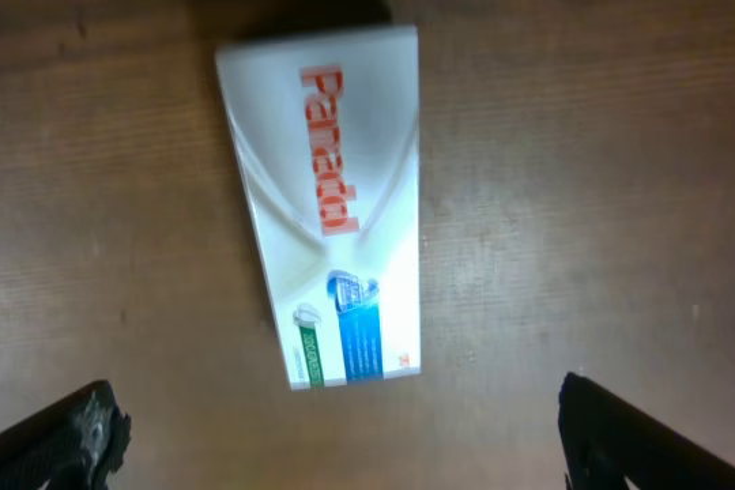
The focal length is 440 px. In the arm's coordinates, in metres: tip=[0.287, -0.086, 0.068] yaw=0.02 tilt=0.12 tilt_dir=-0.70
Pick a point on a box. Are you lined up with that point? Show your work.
Box: pixel (320, 90)
Where the gripper would land: (307, 269)
Offset right in the picture ≈ 0.004 m
Offset up in the picture ≈ 0.055 m
Picture right, in the arm's axes = (cos(yaw), sin(yaw)) = (cos(0.02), sin(0.02)) = (1.000, 0.020)
Picture up, in the arm's axes = (-sin(yaw), cos(yaw)) = (-0.020, 1.000)
Move = offset right * picture right + offset up * picture up = 0.004 * (1.000, 0.020) + 0.055 * (-0.020, 1.000) = (0.003, 0.055) m
New position = tip + move = (0.287, -0.086) + (0.003, 0.055) = (0.290, -0.031) m
Distance to move = sqrt(0.003^2 + 0.055^2) = 0.055 m
Lined up (within 0.02 m)? 0.055 >= 0.02, so no
